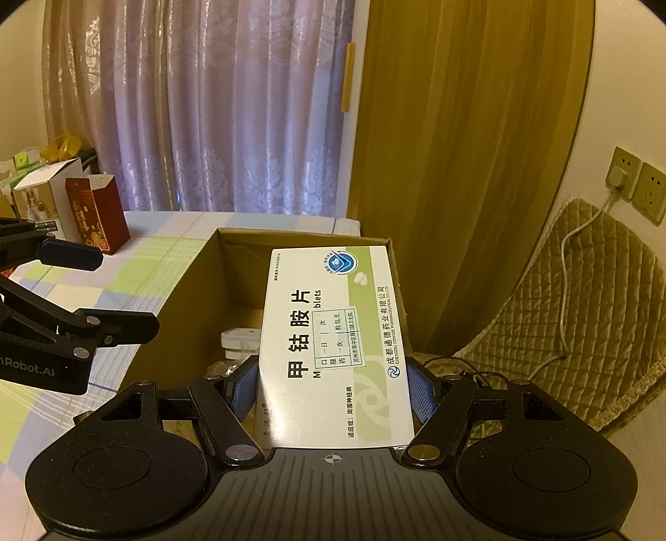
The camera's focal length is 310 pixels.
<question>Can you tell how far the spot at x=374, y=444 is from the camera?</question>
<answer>The spot at x=374, y=444 is at a depth of 10.6 cm.</answer>
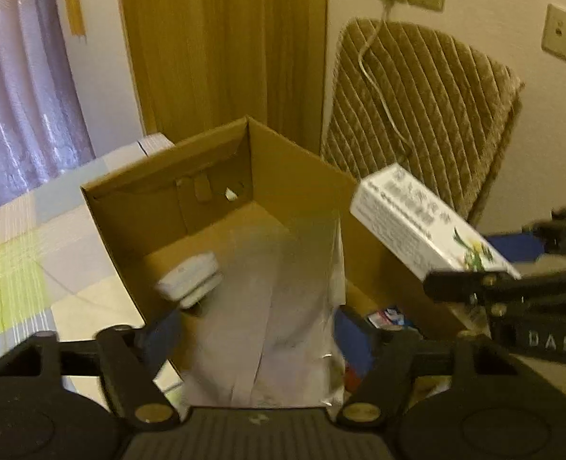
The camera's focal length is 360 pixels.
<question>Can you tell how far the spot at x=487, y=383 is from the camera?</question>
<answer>The spot at x=487, y=383 is at a depth of 6.4 cm.</answer>
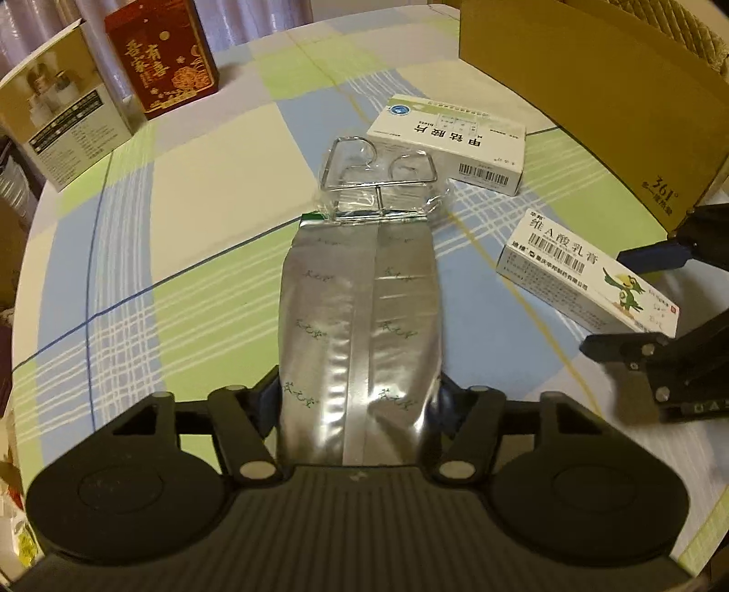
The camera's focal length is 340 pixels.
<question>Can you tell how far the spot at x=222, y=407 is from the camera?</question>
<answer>The spot at x=222, y=407 is at a depth of 8.7 cm.</answer>
